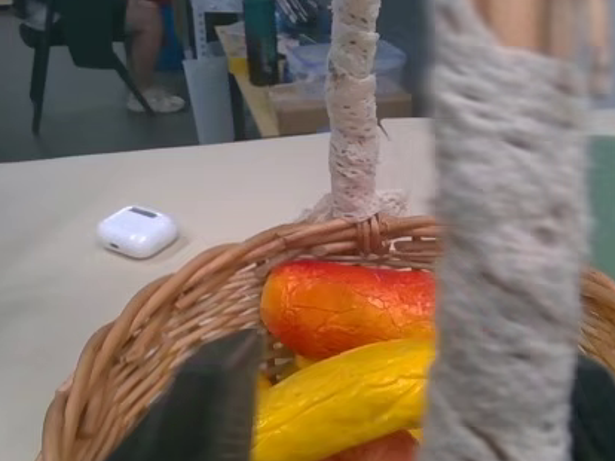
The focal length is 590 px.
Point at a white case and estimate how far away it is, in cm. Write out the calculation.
Location: (138, 231)
Opposite edges: (100, 221), (171, 243)
Apparent size = √((171 − 100)² + (243 − 221)²) = 74 px
Physical size ≈ 5.6 cm
Distance = focal length × physical size / apparent size = 590 × 5.6 / 74 = 44.6 cm
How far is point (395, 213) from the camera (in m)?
0.251
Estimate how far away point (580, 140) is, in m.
0.062
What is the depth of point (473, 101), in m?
0.059
